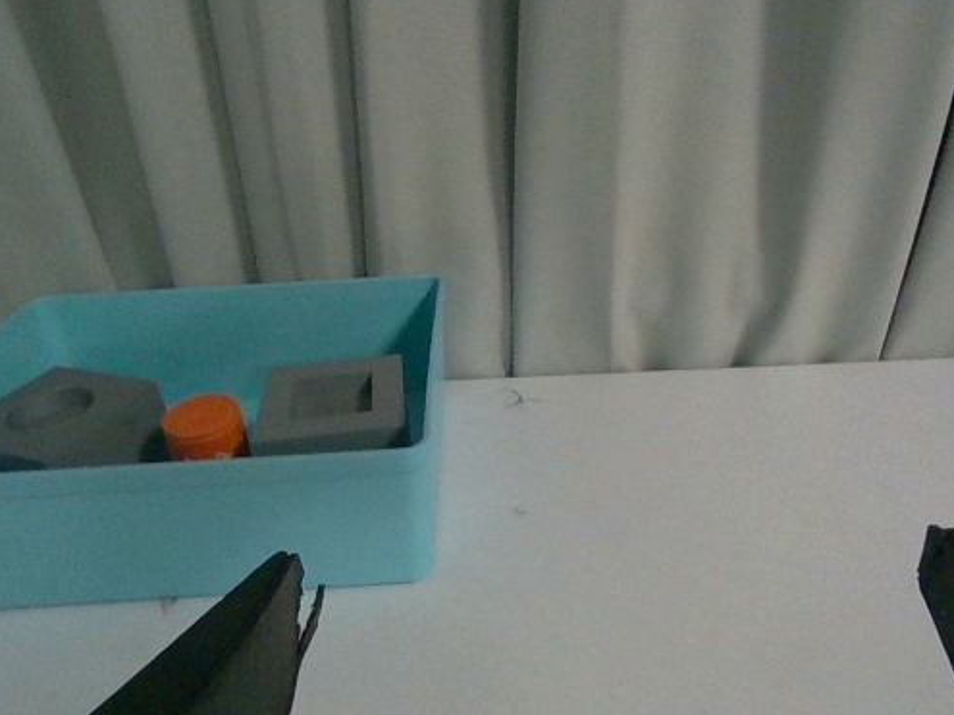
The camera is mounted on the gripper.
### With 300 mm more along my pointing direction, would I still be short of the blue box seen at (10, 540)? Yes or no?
no

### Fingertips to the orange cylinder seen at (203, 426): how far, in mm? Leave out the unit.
410

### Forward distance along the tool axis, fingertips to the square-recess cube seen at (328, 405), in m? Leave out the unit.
0.338

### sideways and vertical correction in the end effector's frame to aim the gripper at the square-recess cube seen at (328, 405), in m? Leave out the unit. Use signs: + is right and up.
[-0.130, -0.183]

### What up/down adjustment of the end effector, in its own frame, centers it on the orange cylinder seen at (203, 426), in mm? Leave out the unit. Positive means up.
-181

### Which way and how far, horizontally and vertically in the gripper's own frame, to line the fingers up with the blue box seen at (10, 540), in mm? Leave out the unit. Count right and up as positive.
[-289, -213]

